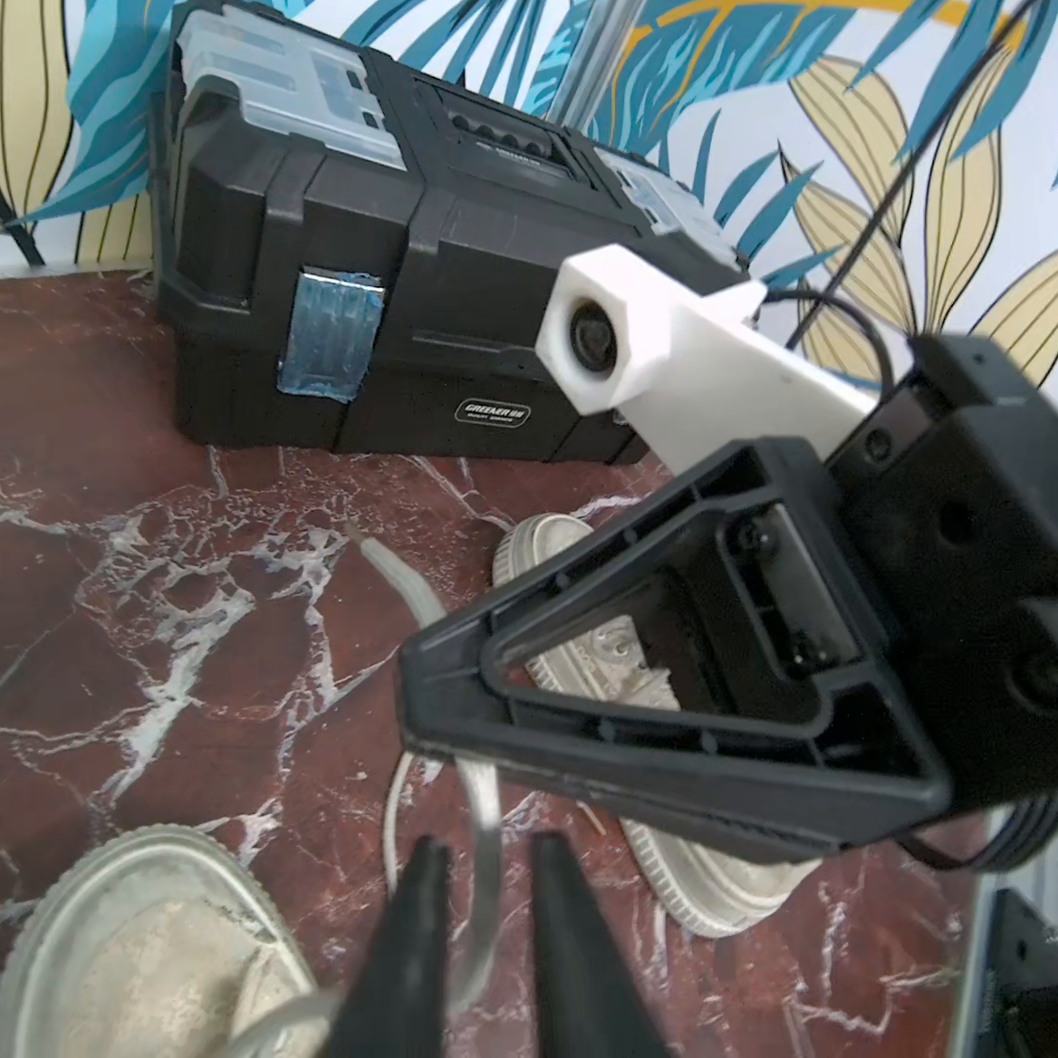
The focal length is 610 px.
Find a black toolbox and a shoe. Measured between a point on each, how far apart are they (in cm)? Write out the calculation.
Black toolbox: at (377, 210), depth ≈ 30.6 cm
Shoe: at (716, 889), depth ≈ 31.5 cm
Offset across the image ≈ 36.8 cm
Depth offset = 31.5 - 30.6 = 0.9 cm
Total distance = √(offset across the image² + depth offset²) = √(36.8² + 0.9²) = 36.8 cm
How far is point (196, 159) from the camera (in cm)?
27.1
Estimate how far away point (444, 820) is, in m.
0.317
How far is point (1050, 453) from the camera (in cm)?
9.9
